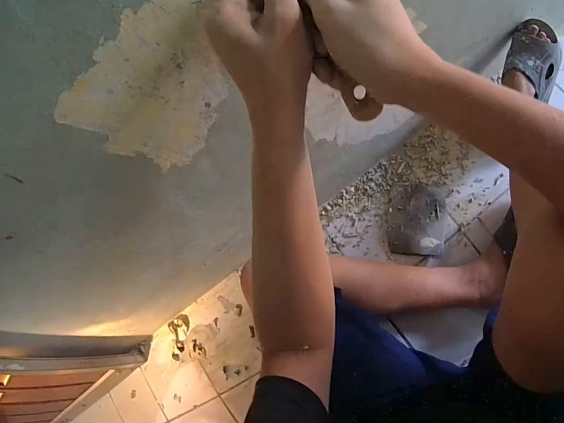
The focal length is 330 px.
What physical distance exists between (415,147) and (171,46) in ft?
1.76

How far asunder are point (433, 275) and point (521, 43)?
1.571 feet

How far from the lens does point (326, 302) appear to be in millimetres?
316

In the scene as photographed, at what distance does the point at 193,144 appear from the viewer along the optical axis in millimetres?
361

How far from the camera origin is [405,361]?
473mm

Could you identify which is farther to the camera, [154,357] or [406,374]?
[154,357]

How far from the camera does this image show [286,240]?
27.8 cm

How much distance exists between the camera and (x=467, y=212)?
56.0 cm

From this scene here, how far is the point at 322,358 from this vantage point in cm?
32.5

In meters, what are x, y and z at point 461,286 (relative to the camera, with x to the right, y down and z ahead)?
(0.297, 0.132, 0.488)

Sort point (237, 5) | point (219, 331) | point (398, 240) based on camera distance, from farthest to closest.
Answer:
point (219, 331)
point (398, 240)
point (237, 5)

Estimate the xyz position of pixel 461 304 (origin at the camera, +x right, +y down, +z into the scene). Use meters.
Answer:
(0.302, 0.167, 0.492)

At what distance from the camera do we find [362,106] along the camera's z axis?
0.24 metres

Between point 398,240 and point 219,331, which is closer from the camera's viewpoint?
point 398,240

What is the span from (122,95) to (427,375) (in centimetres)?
55.8

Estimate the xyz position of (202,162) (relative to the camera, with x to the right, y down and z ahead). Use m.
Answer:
(-0.099, -0.059, 0.394)

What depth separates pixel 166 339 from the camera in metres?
0.75

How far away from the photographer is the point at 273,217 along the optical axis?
0.887ft

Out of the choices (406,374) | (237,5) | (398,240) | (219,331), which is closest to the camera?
(237,5)

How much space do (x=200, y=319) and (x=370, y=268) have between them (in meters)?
0.43

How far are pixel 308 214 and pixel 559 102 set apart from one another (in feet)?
2.28

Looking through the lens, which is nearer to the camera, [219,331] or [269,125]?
[269,125]

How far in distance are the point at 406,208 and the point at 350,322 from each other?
0.24m
